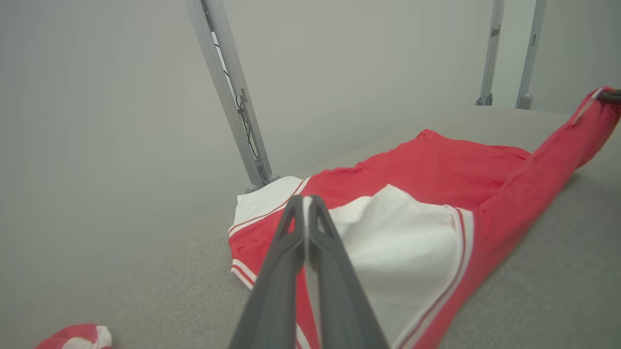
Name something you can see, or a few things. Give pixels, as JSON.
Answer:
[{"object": "sleeve", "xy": [407, 242]}]

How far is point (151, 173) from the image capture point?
57.1cm

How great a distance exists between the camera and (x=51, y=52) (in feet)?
1.36

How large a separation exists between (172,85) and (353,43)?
19.15 inches

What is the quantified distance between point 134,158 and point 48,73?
0.21 m

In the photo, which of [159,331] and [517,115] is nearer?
[159,331]

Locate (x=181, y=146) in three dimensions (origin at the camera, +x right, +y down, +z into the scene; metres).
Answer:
(-0.313, -0.090, 0.579)

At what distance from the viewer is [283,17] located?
0.57 m

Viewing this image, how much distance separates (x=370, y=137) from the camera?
83.5 centimetres

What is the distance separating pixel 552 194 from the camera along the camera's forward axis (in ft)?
0.84

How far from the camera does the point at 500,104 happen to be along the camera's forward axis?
1.03m

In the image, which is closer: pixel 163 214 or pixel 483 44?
pixel 163 214

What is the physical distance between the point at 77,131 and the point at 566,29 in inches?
56.58

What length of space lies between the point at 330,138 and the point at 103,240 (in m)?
0.68

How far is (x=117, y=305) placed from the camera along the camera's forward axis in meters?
0.26

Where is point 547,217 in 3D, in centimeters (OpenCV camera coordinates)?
(25.0, 3.7, 24.1)

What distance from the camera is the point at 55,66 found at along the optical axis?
425mm

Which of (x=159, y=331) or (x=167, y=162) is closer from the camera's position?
(x=159, y=331)
